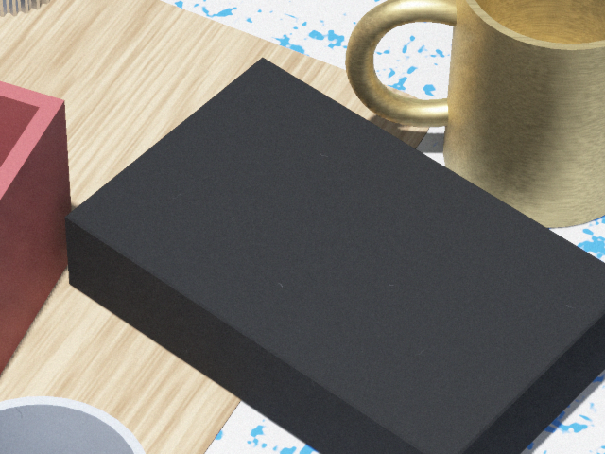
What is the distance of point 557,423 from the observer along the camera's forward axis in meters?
0.912

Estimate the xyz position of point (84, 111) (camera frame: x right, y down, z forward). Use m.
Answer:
(-0.079, -0.042, 1.005)

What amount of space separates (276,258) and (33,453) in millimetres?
128

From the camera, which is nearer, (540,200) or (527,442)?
(527,442)

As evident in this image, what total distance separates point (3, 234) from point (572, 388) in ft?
0.634

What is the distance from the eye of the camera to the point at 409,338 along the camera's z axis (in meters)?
0.888

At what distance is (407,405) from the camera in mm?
870

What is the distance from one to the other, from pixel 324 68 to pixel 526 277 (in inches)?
6.00

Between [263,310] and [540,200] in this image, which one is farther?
[540,200]

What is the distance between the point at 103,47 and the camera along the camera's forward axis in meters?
1.028

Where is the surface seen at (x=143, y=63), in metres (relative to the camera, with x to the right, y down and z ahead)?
(-0.059, -0.060, 1.022)

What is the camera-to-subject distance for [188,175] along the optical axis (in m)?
0.935

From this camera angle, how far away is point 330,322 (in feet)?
2.928

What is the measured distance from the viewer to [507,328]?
89.2 centimetres

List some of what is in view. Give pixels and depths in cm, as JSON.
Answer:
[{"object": "mug", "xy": [508, 97], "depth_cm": 93.0}]

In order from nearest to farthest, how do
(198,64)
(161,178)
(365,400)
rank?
(365,400), (161,178), (198,64)

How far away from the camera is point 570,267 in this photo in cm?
91.0

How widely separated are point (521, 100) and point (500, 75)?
1.1cm
